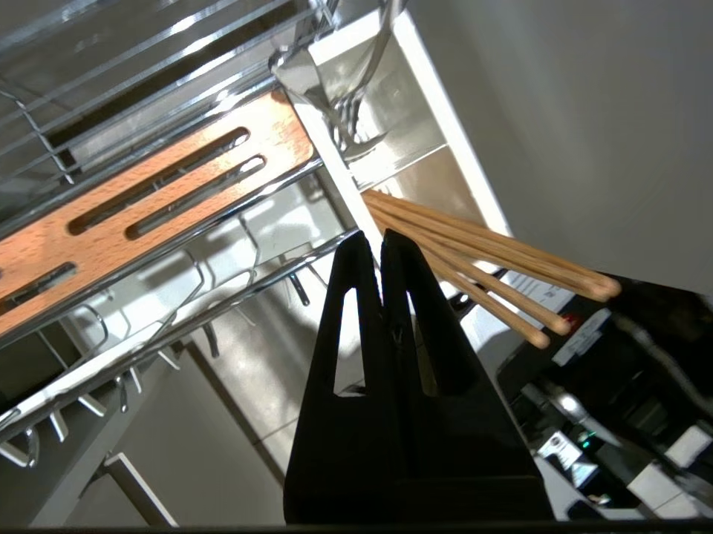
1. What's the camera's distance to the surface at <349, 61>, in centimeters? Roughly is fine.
28 centimeters.
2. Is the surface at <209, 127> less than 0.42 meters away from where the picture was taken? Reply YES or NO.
YES.
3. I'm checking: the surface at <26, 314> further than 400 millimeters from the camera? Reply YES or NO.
NO.
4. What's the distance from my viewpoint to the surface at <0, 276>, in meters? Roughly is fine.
0.25 meters.
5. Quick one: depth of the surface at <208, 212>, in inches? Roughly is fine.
11 inches.
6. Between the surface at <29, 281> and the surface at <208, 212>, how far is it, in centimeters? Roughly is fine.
10 centimeters.
